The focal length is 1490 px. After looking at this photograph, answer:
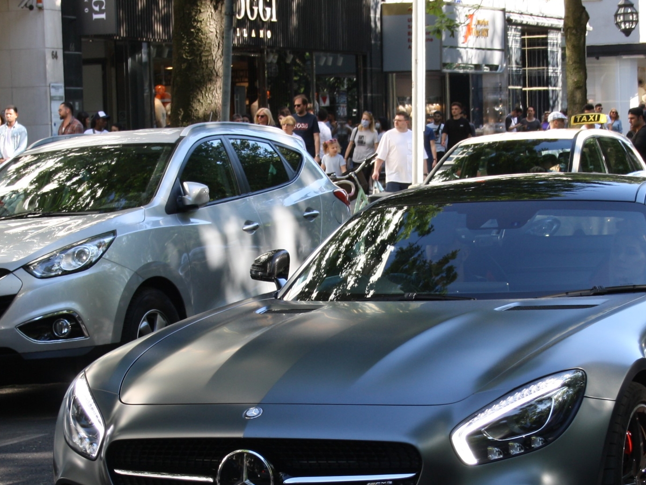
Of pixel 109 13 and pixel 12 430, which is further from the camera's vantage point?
pixel 109 13

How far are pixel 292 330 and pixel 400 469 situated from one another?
1009 millimetres

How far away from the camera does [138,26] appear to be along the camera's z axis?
26.7 m

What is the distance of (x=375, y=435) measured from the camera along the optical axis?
4456 millimetres

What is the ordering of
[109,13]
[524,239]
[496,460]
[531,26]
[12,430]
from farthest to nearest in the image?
[531,26]
[109,13]
[12,430]
[524,239]
[496,460]

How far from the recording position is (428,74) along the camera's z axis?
128ft

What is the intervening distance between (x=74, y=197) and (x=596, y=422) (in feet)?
21.3

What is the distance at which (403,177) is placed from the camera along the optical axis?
21753mm

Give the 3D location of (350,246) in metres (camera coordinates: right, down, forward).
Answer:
(0.12, 0.02, 6.31)

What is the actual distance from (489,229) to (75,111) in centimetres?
1964

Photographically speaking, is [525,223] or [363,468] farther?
[525,223]

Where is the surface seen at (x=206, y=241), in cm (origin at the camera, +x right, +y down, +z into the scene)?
(-83, -1, 1065)

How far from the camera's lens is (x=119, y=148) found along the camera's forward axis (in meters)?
11.0

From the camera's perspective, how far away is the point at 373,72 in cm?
3526

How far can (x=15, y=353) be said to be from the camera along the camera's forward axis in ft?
30.7

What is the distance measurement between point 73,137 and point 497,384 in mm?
7379

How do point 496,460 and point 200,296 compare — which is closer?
point 496,460

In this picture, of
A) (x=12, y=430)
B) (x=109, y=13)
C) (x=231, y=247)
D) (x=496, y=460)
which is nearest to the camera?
(x=496, y=460)

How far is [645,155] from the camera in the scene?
23518mm

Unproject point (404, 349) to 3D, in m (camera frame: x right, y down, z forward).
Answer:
(0.27, 0.35, 4.93)

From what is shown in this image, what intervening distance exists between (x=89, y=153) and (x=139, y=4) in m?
16.1

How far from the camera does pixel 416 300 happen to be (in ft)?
18.6

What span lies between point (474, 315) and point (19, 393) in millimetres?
6278
